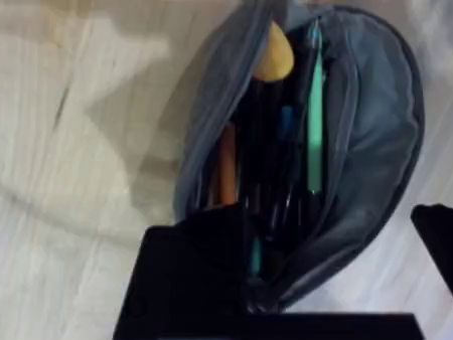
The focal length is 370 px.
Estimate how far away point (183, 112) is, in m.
0.256
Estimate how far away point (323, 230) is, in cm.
24.3
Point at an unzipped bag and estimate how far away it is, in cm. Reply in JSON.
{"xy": [369, 131], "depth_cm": 22.7}
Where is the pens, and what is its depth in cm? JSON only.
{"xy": [315, 120], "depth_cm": 24.7}
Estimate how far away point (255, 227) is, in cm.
25.4
